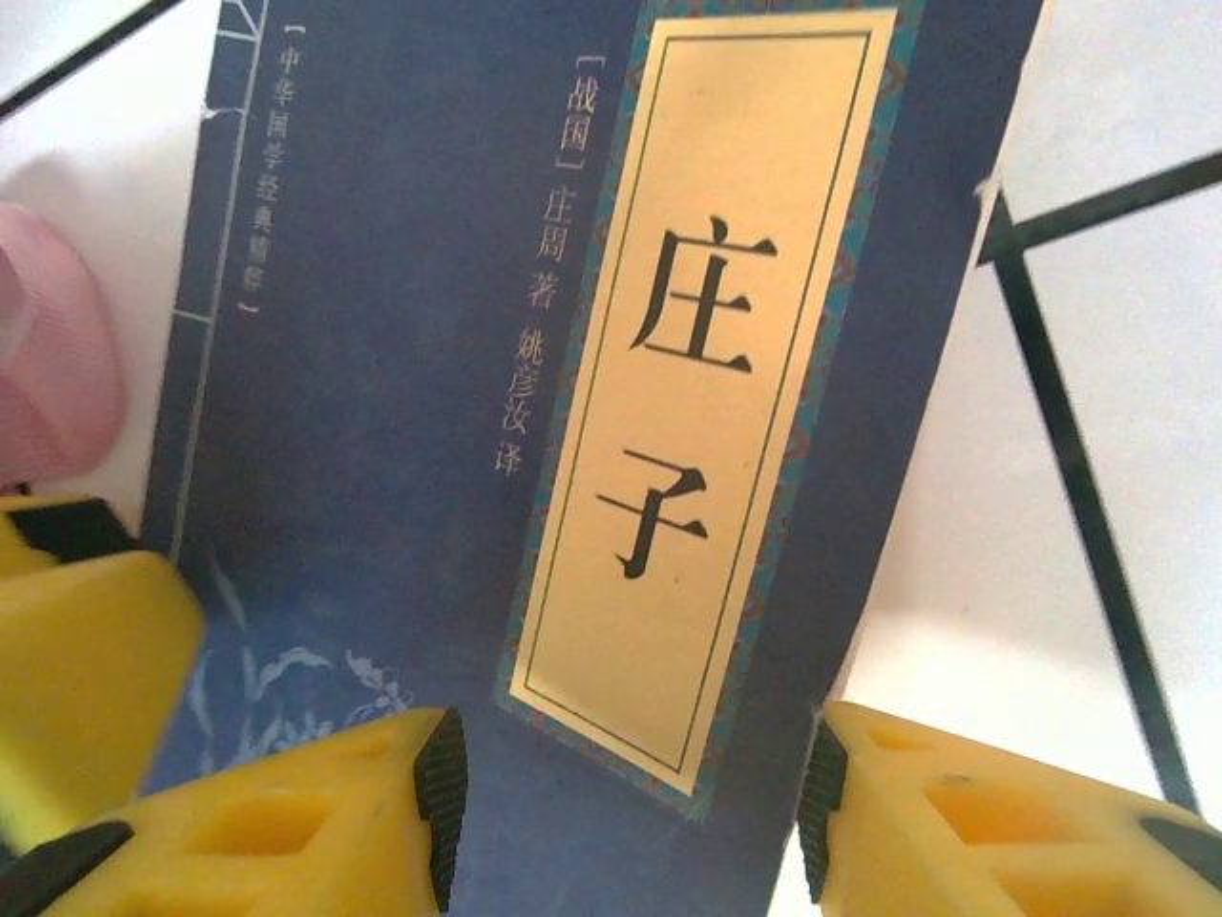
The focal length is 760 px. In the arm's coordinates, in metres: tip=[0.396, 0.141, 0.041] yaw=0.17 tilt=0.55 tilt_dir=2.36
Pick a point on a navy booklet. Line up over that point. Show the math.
Navy booklet: pixel (562, 314)
Spot straight below the gripper: (648, 721)
Error right in the image ≈ -0.011 m
Error up in the image ≈ 0.056 m
Image right, in the arm's axes = (cos(yaw), sin(yaw)) = (cos(0.17), sin(0.17)) = (0.986, 0.169)
Image up, in the arm's axes = (-sin(yaw), cos(yaw)) = (-0.169, 0.986)
Move = error right × image right + error up × image up = -0.011 × (0.986, 0.169) + 0.056 × (-0.169, 0.986) = (-0.020, 0.053) m
Goal = tip + move = (0.396, 0.141) + (-0.020, 0.053) = (0.376, 0.194) m
Distance to move = √((-0.020)² + 0.053²) = 0.057 m
Lined up to begin with (within 0.02 m)? 0.057 ≥ 0.02, so no
